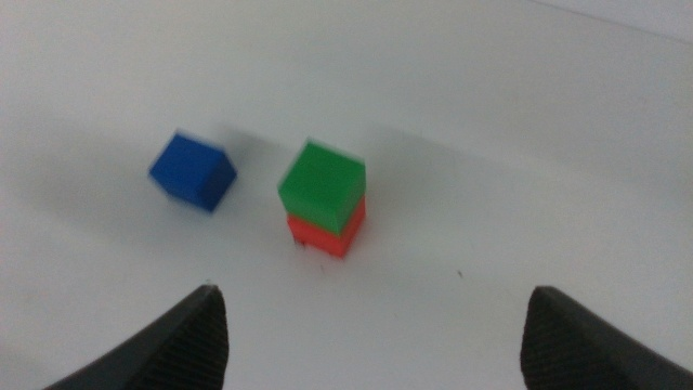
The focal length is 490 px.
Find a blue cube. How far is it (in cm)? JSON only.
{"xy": [193, 171], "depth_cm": 43.0}
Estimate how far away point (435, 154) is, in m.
0.490
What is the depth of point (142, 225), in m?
0.461
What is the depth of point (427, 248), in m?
0.443
